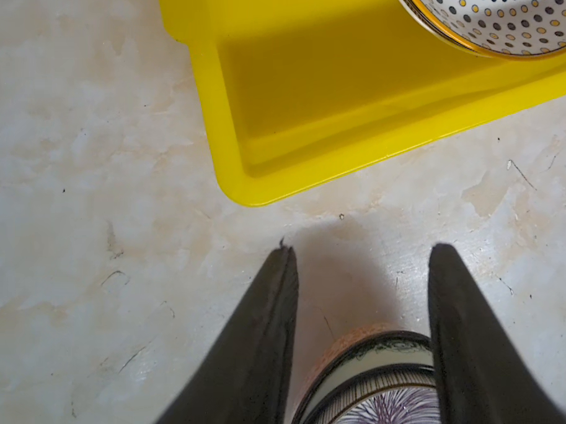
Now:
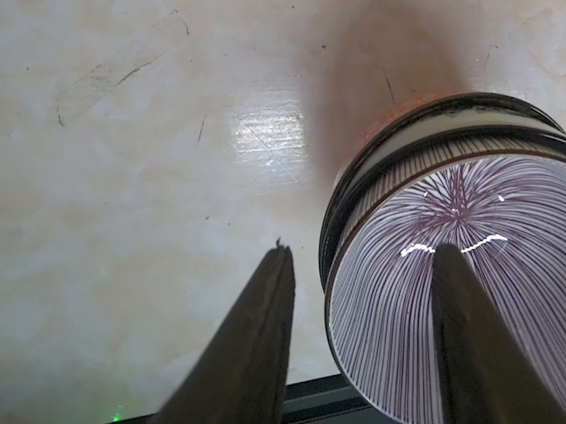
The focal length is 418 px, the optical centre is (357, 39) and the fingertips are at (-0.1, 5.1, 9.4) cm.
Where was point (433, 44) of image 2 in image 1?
[355, 281]
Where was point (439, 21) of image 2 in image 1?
[356, 263]
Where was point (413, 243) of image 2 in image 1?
out of view
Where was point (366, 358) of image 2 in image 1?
out of view
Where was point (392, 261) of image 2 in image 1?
out of view
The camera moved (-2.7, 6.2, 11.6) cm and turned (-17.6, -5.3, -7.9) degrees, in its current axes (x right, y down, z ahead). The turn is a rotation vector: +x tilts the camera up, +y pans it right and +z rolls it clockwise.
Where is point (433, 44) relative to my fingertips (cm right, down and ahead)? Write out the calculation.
Match in image 1: (355, 281)
Lens distortion: small, but non-square pixels can throw off triangulation
Depth by eye ≈ 21.5 cm
Right of the camera = (x - centre x) × depth / focal length = (433 - 357) × 21.5 / 418 = 3.9 cm
Down from the camera = (y - centre y) × depth / focal length = (44 - 39) × 21.5 / 418 = 0.3 cm
Offset = (right, down, depth) - fingertips = (3.9, 0.3, 21.5) - (-0.1, 5.1, 9.4) = (4.0, -4.8, 12.1) cm
Between the fingers? no
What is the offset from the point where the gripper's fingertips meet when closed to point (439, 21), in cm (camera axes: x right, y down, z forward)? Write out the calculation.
Match in image 1: (356, 263)
Lens distortion: small, but non-square pixels can throw off triangulation
Depth by eye ≈ 21.3 cm
Right of the camera = (x - centre x) × depth / focal length = (439 - 357) × 21.3 / 418 = 4.2 cm
Down from the camera = (y - centre y) × depth / focal length = (21 - 39) × 21.3 / 418 = -0.9 cm
Offset = (right, down, depth) - fingertips = (4.2, -0.9, 21.3) - (-0.1, 5.1, 9.4) = (4.3, -6.0, 11.9) cm
Between the fingers? no
